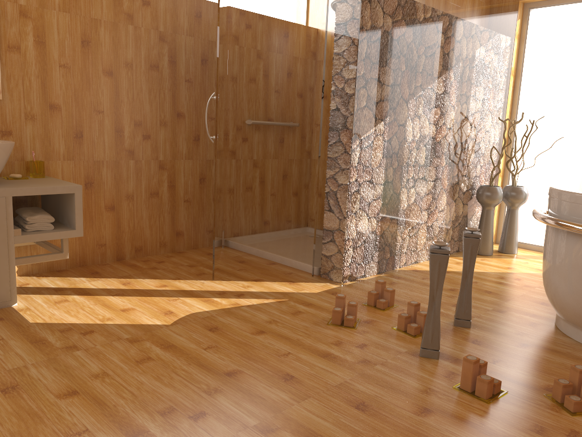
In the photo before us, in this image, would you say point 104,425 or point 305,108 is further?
point 305,108

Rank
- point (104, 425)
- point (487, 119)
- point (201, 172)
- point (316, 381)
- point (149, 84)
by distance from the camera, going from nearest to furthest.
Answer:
point (104, 425), point (316, 381), point (149, 84), point (201, 172), point (487, 119)

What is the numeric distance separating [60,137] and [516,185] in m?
3.35

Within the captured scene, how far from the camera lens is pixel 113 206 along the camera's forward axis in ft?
10.6

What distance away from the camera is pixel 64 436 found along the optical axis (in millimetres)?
1451

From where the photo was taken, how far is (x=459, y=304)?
7.96 feet

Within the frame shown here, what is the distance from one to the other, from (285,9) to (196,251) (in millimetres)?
2130

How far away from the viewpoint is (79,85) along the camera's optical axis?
296 centimetres

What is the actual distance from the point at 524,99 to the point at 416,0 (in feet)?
5.55

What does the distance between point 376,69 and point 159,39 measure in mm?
1429

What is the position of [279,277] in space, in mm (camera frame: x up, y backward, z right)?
(-365, -3101, -68)

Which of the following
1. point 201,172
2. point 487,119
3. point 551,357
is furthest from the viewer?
point 487,119

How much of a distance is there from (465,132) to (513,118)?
2.60 ft

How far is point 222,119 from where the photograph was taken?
10.5 feet

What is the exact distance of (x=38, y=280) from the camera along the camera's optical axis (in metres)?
2.83

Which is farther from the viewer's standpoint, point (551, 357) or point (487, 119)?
point (487, 119)

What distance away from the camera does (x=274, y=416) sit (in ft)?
5.24

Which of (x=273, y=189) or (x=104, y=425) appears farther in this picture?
(x=273, y=189)

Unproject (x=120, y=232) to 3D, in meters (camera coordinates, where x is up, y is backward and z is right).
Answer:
(-0.09, -3.29, -1.11)

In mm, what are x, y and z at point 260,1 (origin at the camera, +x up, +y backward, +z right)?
(1706, -3975, -240)

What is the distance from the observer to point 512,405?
173cm

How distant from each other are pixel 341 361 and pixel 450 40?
95.1 inches

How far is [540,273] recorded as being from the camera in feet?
11.5
